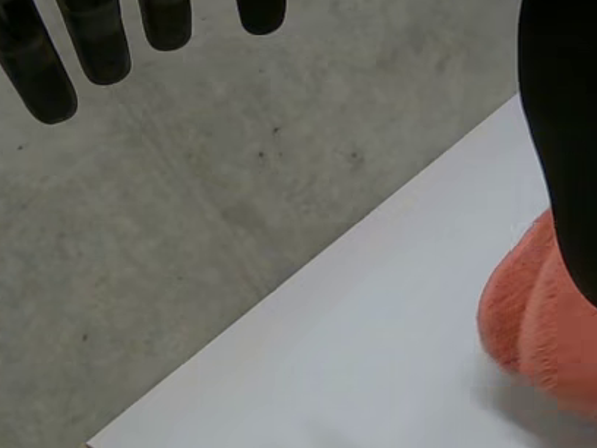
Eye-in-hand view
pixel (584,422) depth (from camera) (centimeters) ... 26.9
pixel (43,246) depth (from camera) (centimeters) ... 64.3
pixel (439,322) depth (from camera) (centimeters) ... 42.1
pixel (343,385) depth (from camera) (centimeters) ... 42.1
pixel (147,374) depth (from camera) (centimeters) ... 68.5
